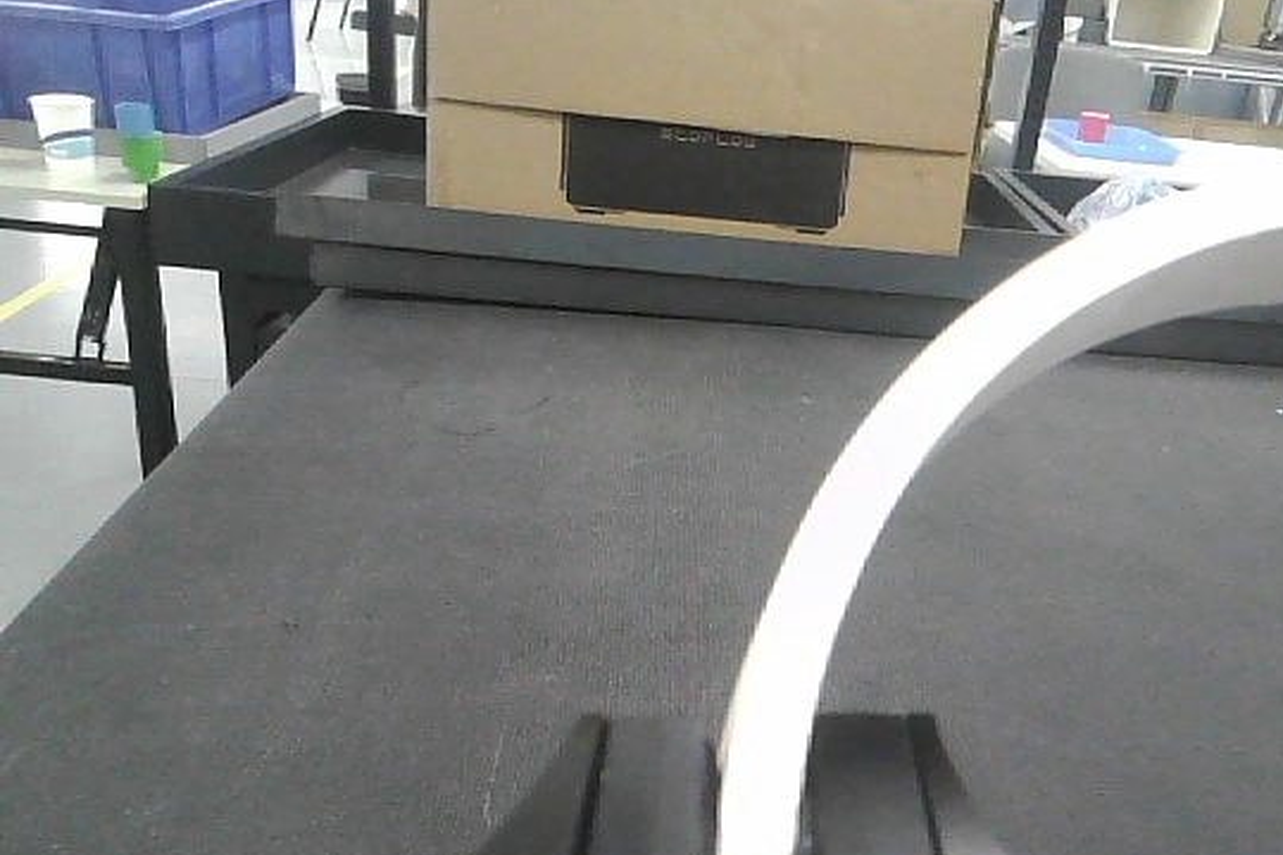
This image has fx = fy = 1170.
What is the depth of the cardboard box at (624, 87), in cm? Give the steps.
Physical size ~ 44.6 cm
Edges: (431, 67), (976, 126)
Apparent size = sqrt((976 - 431)**2 + (126 - 67)**2) = 548 px
Depth = focal length * physical size / apparent size = 1170 * 44.6 / 548 = 95.2 cm
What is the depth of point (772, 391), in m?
0.89
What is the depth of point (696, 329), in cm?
99.7
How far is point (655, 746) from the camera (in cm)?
9.9
